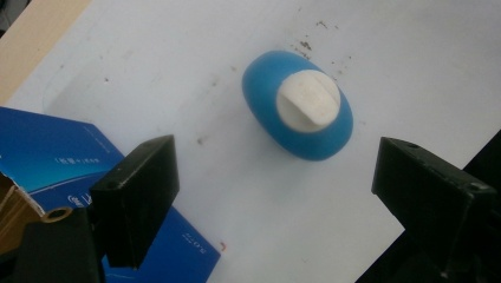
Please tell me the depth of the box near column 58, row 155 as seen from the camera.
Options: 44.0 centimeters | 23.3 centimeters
23.3 centimeters
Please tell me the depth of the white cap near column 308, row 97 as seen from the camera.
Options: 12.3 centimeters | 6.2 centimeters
12.3 centimeters
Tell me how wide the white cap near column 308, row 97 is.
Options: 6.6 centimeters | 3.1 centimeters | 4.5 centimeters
3.1 centimeters
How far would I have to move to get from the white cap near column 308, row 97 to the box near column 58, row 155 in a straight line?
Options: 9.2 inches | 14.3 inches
9.2 inches
